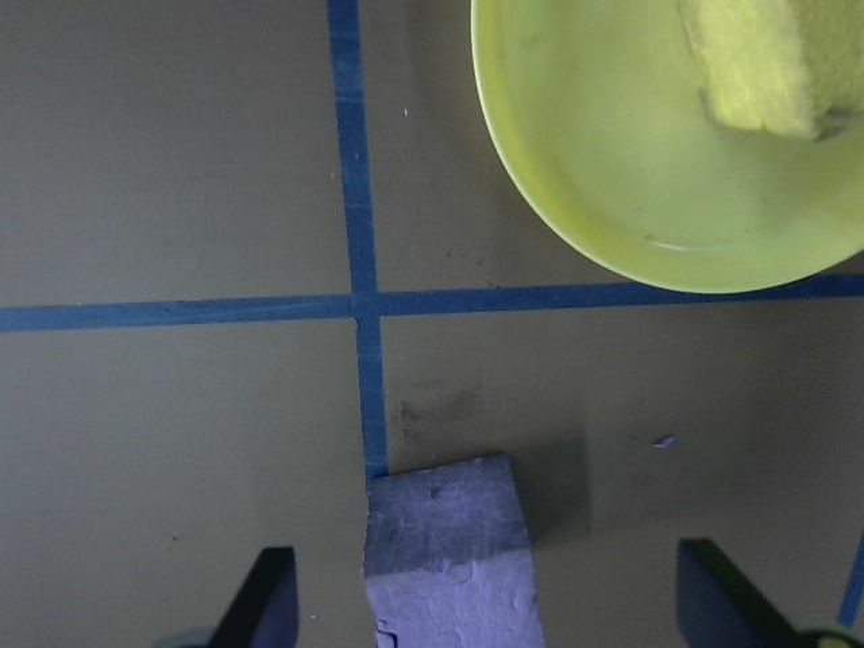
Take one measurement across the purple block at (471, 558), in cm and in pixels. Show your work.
Real size ≈ 5.9 cm
Edges: (365, 575), (530, 550)
Size in pixels = √((530 - 365)² + (575 - 550)²) = 167 px
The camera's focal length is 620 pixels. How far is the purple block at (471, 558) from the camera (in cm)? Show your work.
Depth = focal length · real size / size in pixels = 620 · 5.9 / 167 = 21.9 cm
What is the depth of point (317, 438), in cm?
26.5
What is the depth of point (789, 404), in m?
0.271
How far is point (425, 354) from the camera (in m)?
0.253
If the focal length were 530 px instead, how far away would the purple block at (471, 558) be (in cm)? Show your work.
Depth = focal length · real size / size in pixels = 530 · 5.9 / 167 = 18.7 cm
